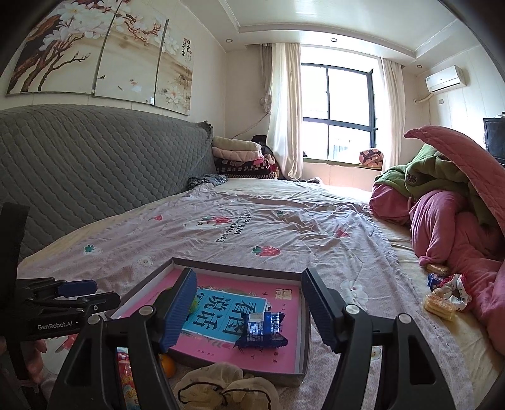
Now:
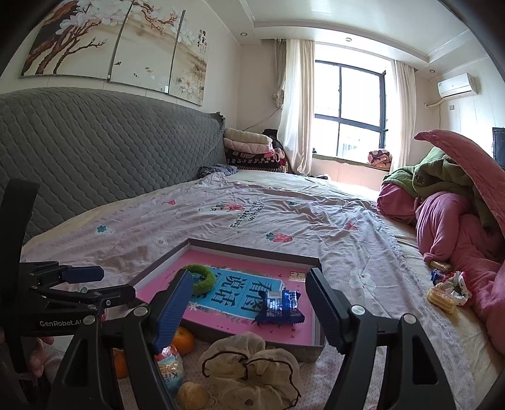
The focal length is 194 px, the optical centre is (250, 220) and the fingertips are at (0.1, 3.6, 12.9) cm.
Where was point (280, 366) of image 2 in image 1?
[258, 395]
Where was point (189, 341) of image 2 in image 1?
[170, 366]
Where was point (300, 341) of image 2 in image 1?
[282, 367]
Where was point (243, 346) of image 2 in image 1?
[217, 377]
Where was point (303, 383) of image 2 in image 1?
[284, 409]
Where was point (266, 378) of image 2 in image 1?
[245, 405]
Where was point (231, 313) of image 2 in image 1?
[212, 337]
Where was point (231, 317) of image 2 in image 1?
[212, 341]
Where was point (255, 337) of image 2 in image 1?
[230, 367]
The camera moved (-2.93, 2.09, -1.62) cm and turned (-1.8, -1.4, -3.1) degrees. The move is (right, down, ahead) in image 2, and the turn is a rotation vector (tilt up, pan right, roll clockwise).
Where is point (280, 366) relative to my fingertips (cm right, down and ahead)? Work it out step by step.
In image 1: (258, 395)
Lens distortion: too large to triangulate
Depth ≈ 15.3 cm
Right of the camera ≈ 3.0 cm
Down from the camera ≈ 14.7 cm
From the fingertips = (right, down, depth) − fingertips = (3.0, 14.7, 15.3) − (0.1, 3.6, 12.9) = (2.9, 11.1, 2.4) cm
Between the fingers? no
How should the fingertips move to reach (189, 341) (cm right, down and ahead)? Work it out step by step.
In image 1: (170, 366)
Lens distortion: too large to triangulate
Depth ≈ 19.7 cm
Right of the camera ≈ -7.5 cm
Down from the camera ≈ 14.8 cm
From the fingertips = (right, down, depth) − fingertips = (-7.5, 14.8, 19.7) − (0.1, 3.6, 12.9) = (-7.6, 11.2, 6.8) cm
Between the fingers? no
